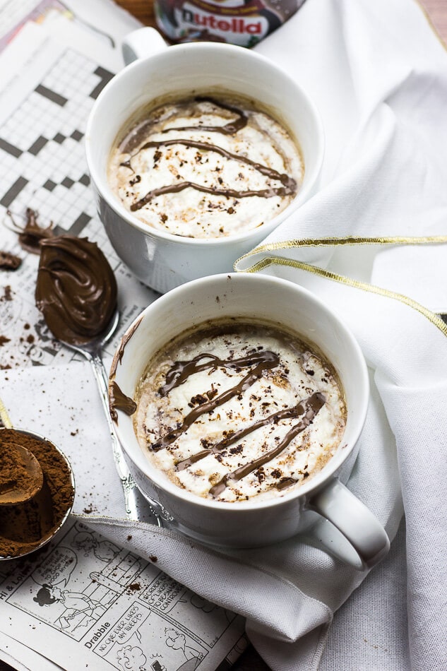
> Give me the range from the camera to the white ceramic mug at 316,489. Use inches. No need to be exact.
about 16 in
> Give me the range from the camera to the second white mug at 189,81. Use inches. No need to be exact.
about 20 in
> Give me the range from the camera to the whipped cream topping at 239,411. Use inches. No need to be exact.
about 18 in
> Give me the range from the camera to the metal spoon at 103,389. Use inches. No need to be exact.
about 19 in
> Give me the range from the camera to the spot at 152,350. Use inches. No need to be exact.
about 18 in
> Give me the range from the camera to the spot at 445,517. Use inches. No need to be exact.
about 18 in
